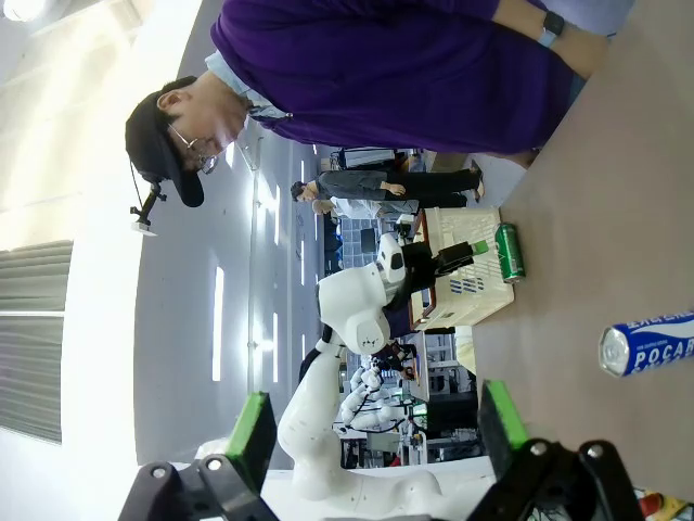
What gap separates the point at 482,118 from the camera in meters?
0.640

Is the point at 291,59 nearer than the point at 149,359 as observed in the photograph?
Yes

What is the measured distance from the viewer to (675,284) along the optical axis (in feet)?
1.129

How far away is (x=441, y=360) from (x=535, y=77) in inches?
102.05

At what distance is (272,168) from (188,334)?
94.19 inches

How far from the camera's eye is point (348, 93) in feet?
1.961

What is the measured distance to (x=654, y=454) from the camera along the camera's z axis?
1.155ft

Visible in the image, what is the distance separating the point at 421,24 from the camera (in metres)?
0.513

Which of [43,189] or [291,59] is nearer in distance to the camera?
[291,59]

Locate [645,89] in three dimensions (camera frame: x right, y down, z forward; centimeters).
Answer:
(37.2, -22.2, 34.7)

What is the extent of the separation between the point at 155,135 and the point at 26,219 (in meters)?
2.596

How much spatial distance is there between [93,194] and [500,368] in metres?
2.484

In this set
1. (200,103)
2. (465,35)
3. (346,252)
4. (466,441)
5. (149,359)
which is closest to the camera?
(465,35)

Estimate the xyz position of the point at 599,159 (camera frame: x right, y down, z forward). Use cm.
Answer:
(37.8, -16.3, 48.7)

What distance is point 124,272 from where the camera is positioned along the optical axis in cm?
201.3

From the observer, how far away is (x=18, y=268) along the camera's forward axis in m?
2.124

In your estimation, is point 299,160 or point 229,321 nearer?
point 229,321

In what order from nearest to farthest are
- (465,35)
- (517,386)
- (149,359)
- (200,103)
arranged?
(465,35), (200,103), (517,386), (149,359)

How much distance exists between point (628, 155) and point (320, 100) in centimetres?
48.1

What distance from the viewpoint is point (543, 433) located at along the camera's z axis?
698mm

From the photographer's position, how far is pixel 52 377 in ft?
6.234

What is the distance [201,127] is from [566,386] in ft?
2.715

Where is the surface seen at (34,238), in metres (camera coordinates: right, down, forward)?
(-2.257, -0.215, 2.184)
